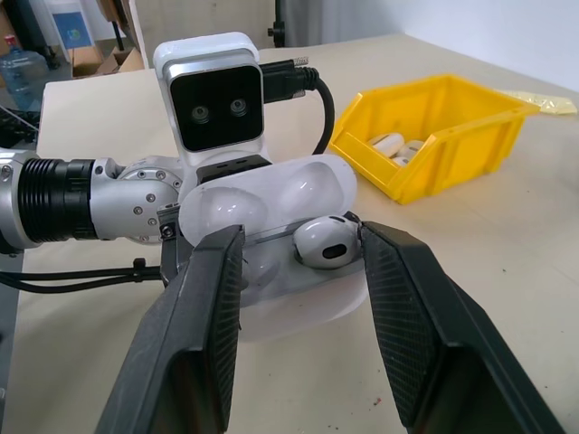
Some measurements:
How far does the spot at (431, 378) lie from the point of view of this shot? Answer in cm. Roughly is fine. 6
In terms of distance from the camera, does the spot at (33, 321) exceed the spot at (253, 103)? yes
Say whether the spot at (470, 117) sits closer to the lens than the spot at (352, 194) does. no
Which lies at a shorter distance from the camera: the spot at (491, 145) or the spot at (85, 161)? spot at (85, 161)
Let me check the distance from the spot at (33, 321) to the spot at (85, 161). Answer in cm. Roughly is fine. 12
